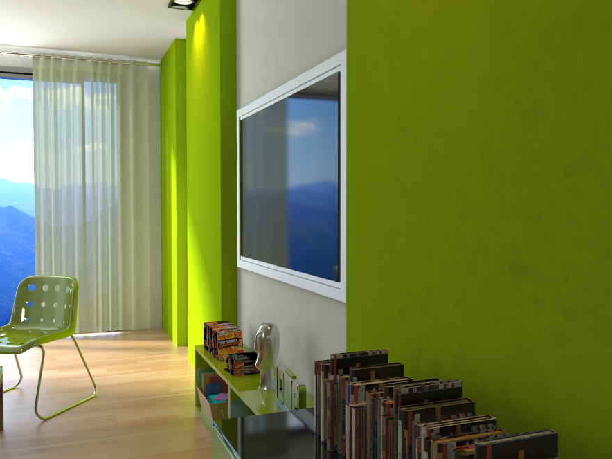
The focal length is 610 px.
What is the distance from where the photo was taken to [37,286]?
3.96m

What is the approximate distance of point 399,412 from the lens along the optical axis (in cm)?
123

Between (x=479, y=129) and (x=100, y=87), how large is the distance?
16.3 feet

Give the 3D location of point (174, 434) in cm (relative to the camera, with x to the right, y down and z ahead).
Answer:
(-70, 108, 324)

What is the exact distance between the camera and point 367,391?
4.59 ft

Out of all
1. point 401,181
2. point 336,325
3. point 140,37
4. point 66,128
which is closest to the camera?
point 401,181

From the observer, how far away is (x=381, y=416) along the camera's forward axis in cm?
129

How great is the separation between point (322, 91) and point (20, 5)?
3025 mm

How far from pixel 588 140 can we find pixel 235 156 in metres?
2.84

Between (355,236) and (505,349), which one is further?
(355,236)

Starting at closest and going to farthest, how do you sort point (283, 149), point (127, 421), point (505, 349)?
1. point (505, 349)
2. point (283, 149)
3. point (127, 421)

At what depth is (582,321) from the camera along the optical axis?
115cm

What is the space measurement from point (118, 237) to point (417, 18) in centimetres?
471

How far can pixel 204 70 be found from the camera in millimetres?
4141

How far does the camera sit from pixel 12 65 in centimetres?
555

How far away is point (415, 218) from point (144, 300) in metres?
4.69

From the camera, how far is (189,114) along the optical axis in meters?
4.66

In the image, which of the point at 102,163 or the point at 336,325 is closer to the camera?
the point at 336,325

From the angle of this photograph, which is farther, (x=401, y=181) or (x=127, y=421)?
(x=127, y=421)

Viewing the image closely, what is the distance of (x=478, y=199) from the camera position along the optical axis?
1425 mm

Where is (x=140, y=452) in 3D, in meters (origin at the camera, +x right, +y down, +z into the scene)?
(-0.81, 1.09, 3.00)

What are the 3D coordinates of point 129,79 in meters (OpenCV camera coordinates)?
(-1.68, -1.43, 5.81)

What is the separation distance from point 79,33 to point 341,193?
146 inches
